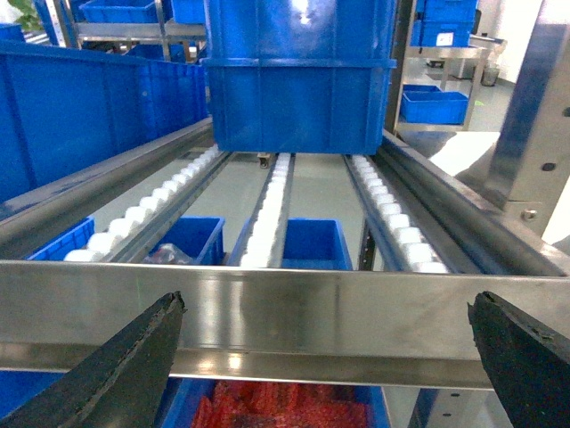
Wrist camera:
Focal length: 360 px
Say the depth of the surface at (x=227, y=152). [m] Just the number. 0.777
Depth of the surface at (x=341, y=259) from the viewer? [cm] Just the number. 112.8
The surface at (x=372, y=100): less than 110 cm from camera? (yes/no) yes
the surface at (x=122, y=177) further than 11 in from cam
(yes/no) yes
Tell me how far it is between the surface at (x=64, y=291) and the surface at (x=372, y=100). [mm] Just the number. 570
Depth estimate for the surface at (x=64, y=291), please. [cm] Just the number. 24.4
